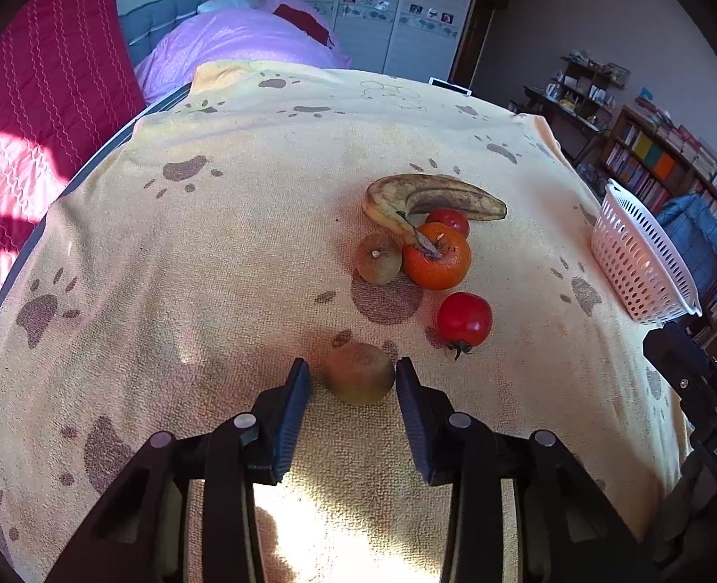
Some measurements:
Is the point at (147, 428) nearer the camera than the point at (497, 316) is? (Y/N)
=> Y
Is the separation between the point at (401, 516) and the camera under 40 millimetres? (Y/N)
=> N
Tell me the distance between the camera and the point at (117, 397). Report lengths in millimeters.
=> 93 millimetres
Could you estimate how far the point at (402, 386) is from the camera, in millimeters?
=> 108 millimetres
Which of these is closer to the viewer: the point at (380, 424) or the point at (272, 168)?
=> the point at (380, 424)
How far are the point at (117, 397) and the point at (380, 424) from each other, in millimeters?
=> 124 millimetres
